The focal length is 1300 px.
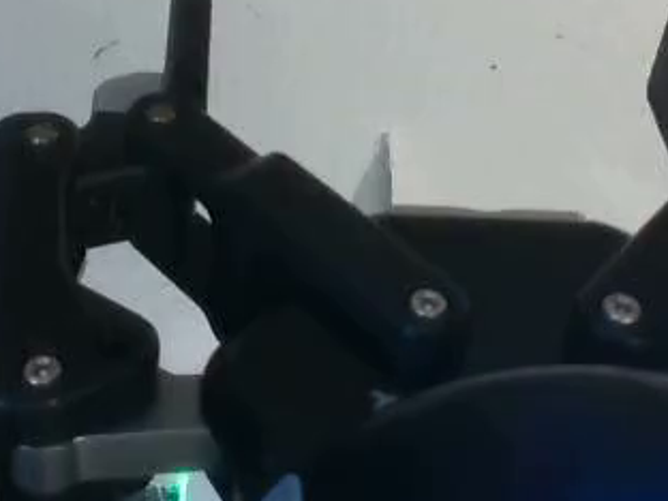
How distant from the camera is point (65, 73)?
0.666 m

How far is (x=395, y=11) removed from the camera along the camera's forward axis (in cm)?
64.1

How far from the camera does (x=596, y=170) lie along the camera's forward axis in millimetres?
713

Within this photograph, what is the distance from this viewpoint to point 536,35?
65.2 centimetres

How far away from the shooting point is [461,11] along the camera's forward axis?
64.1cm

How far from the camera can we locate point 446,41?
0.654 m

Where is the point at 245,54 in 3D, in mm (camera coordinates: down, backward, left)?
(-100, -658, 45)

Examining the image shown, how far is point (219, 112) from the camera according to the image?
68.3 cm

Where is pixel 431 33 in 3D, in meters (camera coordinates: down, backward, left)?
(-0.109, -0.650, -0.049)

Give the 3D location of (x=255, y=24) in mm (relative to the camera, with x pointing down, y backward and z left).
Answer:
(-113, -646, 39)

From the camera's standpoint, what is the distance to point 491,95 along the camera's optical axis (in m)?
0.677

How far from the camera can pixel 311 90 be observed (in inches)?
26.55
